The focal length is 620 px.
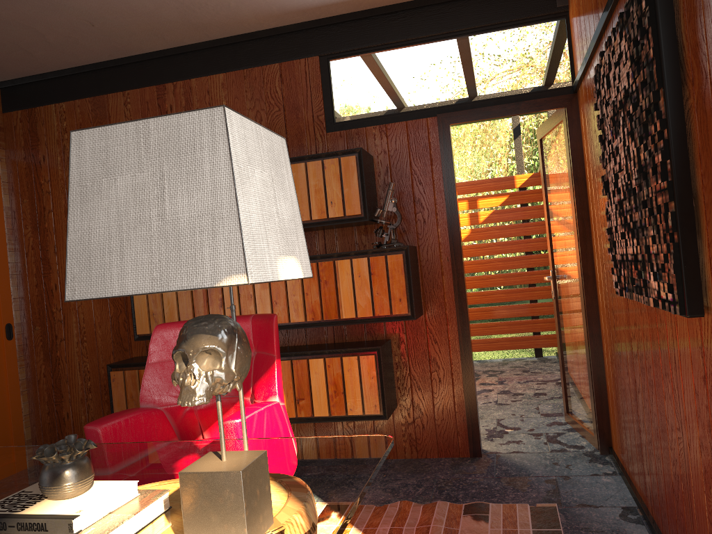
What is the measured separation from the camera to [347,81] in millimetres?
3599

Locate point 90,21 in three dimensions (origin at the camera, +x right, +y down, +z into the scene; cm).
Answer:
(-144, -133, 333)

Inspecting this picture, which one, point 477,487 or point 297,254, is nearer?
point 297,254

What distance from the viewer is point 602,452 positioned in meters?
3.28

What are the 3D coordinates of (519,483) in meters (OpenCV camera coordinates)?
(0.79, 1.05, 2.98)

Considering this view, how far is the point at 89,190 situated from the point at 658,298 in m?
1.45

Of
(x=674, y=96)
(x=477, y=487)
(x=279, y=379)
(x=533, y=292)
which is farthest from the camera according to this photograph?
(x=533, y=292)

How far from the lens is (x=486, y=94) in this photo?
3.42 m

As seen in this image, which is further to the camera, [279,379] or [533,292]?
[533,292]

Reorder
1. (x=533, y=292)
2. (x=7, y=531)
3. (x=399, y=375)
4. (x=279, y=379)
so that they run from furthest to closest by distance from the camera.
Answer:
(x=533, y=292), (x=399, y=375), (x=279, y=379), (x=7, y=531)

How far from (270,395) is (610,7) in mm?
1871

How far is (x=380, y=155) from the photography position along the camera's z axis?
354 centimetres

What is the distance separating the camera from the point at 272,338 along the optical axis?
2.42 m

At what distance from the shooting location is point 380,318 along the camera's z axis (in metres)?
3.26

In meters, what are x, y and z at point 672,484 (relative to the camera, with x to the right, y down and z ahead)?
(1.04, 0.71, 2.02)

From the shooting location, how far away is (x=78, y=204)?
3.23ft

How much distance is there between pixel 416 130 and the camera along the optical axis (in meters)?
3.49

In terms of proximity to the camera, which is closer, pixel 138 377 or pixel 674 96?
pixel 674 96

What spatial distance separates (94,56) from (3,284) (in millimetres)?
1578

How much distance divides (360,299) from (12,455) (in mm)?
1785

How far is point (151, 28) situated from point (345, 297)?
74.4 inches

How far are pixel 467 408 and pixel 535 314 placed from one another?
10.8ft

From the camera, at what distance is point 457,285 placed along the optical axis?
11.3ft
